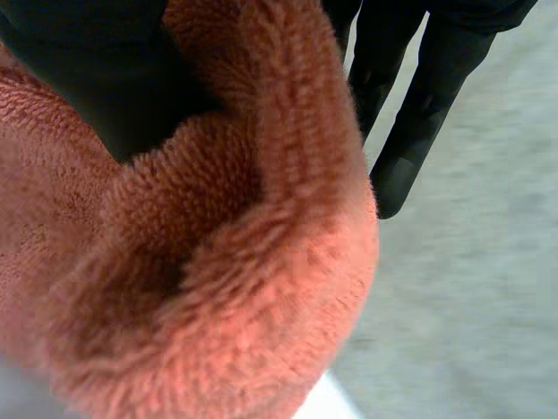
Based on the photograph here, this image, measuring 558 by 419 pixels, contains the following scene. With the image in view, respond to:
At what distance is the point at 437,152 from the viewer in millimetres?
560

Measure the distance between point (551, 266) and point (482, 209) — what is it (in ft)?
0.372

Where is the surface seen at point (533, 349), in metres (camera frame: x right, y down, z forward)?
(0.341, 0.187, 0.473)

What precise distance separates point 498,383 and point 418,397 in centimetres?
10.6

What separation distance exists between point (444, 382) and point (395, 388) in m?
0.069

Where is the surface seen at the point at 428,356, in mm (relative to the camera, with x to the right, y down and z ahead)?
(217, 214, 513)

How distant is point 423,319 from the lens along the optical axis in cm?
52.4

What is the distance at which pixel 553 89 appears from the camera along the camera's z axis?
0.520 meters

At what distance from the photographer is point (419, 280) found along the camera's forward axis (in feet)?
1.756

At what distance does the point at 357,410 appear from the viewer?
53.1 centimetres

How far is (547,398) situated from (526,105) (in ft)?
1.339

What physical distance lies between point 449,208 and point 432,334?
18.8cm

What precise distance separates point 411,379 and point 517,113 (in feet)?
1.399

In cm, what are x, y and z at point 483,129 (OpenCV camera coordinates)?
(31.5, -12.3, 54.3)

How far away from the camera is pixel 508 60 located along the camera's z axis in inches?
21.55

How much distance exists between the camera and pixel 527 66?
0.536 meters

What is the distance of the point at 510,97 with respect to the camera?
53.8 cm

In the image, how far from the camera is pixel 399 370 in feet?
1.712
